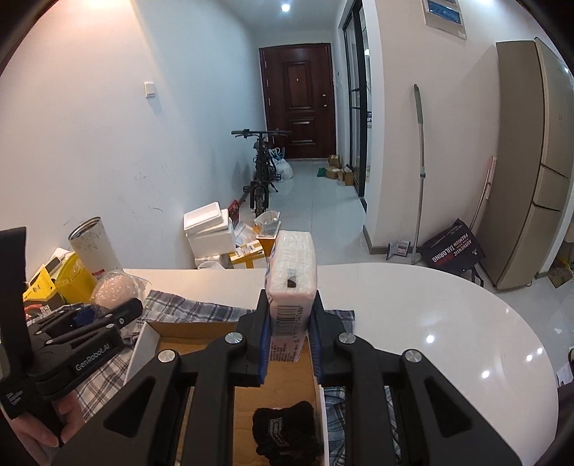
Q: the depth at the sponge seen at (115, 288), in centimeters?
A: That's 16.6 centimeters.
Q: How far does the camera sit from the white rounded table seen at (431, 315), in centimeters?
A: That's 28.3 centimeters.
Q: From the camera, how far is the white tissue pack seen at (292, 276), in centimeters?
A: It's roughly 9.2 centimeters from the lens.
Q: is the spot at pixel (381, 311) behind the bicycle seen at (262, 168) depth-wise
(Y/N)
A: N
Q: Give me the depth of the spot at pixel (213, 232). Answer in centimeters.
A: Looks like 130.3 centimeters.
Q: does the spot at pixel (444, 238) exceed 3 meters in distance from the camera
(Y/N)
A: N
